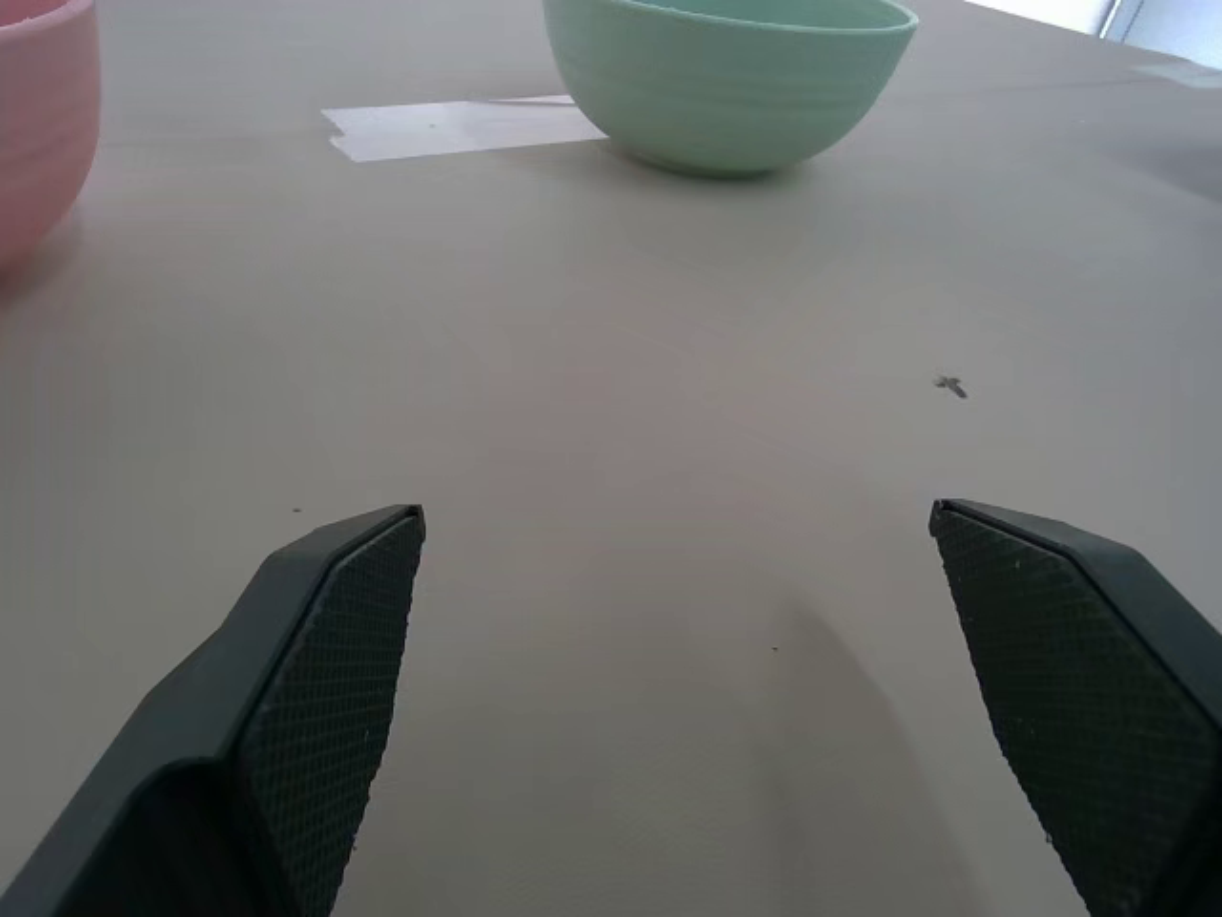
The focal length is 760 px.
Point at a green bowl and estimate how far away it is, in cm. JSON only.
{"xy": [726, 83], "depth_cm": 25.1}
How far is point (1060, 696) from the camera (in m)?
0.07
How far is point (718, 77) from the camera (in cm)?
24.9
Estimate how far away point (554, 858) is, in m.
0.09
